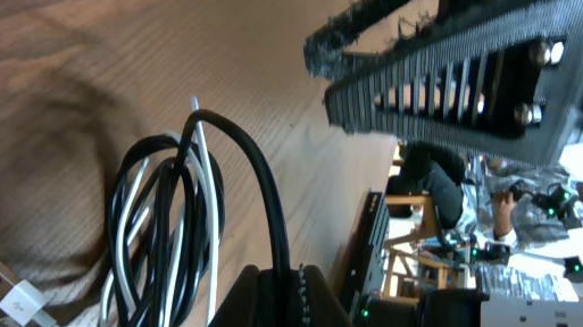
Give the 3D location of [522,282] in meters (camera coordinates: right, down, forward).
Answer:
(0.984, 0.507, 1.599)

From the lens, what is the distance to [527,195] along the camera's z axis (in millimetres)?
1742

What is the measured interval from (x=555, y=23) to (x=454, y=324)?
0.357 meters

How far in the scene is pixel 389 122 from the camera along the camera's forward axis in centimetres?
12.3

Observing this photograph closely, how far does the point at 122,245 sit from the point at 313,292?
13.0 centimetres

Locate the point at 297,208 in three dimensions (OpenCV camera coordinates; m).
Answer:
(0.005, 0.046, 0.383)

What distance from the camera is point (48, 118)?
6.68 inches

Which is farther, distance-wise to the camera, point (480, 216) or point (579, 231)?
point (480, 216)

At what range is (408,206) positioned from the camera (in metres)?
1.942

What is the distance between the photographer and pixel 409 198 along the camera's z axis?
6.082 feet

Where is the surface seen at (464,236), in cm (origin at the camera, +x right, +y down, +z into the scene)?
(83.8, 35.6, 181.7)

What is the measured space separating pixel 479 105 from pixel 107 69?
0.597 feet

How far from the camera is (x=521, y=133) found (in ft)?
0.392

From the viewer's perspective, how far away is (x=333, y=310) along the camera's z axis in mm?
70

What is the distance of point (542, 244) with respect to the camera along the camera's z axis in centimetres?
164.3

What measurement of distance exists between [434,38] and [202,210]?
0.109m

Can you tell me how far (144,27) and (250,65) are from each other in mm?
110

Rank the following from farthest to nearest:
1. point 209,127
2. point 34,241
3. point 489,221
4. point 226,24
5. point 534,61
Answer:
point 489,221 → point 226,24 → point 209,127 → point 34,241 → point 534,61

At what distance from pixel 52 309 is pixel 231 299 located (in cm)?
14.4

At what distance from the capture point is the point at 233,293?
0.077 m

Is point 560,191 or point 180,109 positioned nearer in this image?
point 180,109

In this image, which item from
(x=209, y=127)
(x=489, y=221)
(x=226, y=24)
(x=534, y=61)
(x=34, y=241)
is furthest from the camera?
(x=489, y=221)

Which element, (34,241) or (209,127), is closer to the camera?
(34,241)
